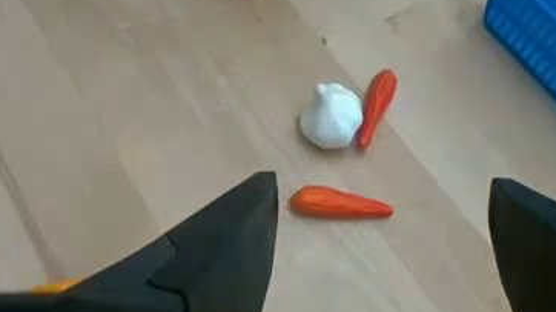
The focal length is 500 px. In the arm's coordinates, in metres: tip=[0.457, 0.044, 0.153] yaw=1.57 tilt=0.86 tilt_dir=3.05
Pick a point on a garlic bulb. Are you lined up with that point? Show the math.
Garlic bulb: at (327, 117)
Spot straight below the gripper: (326, 297)
Offset right in the image ≈ -0.002 m
Offset up in the image ≈ 0.089 m
Image right, in the arm's axes = (cos(yaw), sin(yaw)) = (cos(1.57), sin(1.57)) = (0.001, 1.000)
Image up, in the arm's axes = (-sin(yaw), cos(yaw)) = (-1.000, 0.001)
Move = offset right × image right + offset up × image up = -0.002 × (0.001, 1.000) + 0.089 × (-1.000, 0.001) = (-0.089, -0.002) m
New position = tip + move = (0.457, 0.044) + (-0.089, -0.002) = (0.368, 0.042) m
Distance to move = √((-0.089)² + (-0.002)²) = 0.089 m
Lined up (within 0.02 m)? 0.089 ≥ 0.02, so no
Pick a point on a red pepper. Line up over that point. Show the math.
Red pepper: at (375, 106)
Spot straight below the gripper: (326, 297)
Offset right in the image ≈ 0.028 m
Offset up in the image ≈ 0.106 m
Image right, in the arm's axes = (cos(yaw), sin(yaw)) = (cos(1.57), sin(1.57)) = (0.001, 1.000)
Image up, in the arm's axes = (-sin(yaw), cos(yaw)) = (-1.000, 0.001)
Move = offset right × image right + offset up × image up = 0.028 × (0.001, 1.000) + 0.106 × (-1.000, 0.001) = (-0.106, 0.028) m
New position = tip + move = (0.457, 0.044) + (-0.106, 0.028) = (0.351, 0.072) m
Distance to move = √((-0.106)² + 0.028²) = 0.110 m
Lined up before moving (within 0.02 m)? 0.110 ≥ 0.02, so no
